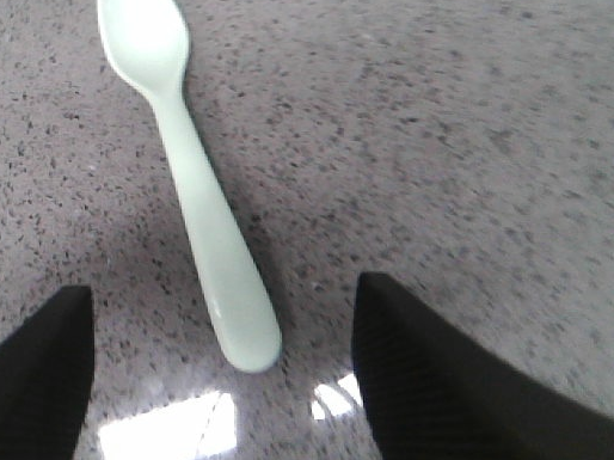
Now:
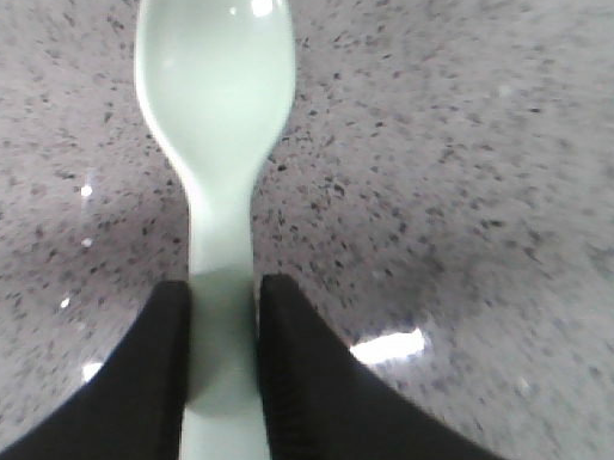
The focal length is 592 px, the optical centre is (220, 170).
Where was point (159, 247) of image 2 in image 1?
[150, 167]
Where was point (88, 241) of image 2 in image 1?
[93, 168]
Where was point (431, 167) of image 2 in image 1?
[356, 82]
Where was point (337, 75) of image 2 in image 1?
[279, 22]
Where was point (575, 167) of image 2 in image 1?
[470, 72]
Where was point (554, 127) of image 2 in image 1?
[450, 44]
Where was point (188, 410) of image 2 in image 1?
moved
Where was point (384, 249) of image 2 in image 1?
[328, 150]
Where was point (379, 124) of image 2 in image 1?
[315, 56]
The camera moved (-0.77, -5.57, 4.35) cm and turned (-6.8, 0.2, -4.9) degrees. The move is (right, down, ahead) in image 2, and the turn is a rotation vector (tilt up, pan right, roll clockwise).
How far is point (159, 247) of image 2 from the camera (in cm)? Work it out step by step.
Match in image 1: (150, 167)
Lens distortion: small
With the camera's turn undone = (150, 167) rotated by (6.8, -0.2, 4.9) degrees = (151, 90)
Shift in y = 90 − 247 = -157 px
Pixels from centre = 90 − 170 = -80 px
Depth = (focal length × move down − pixels from centre × move ahead) / shift = (592 × (-5.57) − (-80) × 4.35) / (-157) = (-3297.44 − (-348)) / (-157) = -2949.44 / (-157) = 18.8 cm
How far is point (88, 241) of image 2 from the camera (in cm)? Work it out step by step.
Match in image 1: (93, 168)
Lens distortion: small
With the camera's turn undone = (93, 168) rotated by (6.8, -0.2, 4.9) degrees = (93, 86)
Shift in y = 86 − 241 = -155 px
Pixels from centre = 86 − 170 = -84 px
Depth = (focal length × move down − pixels from centre × move ahead) / shift = (592 × (-5.57) − (-84) × 4.35) / (-155) = (-3297.44 − (-365.4)) / (-155) = -2932.04 / (-155) = 18.9 cm
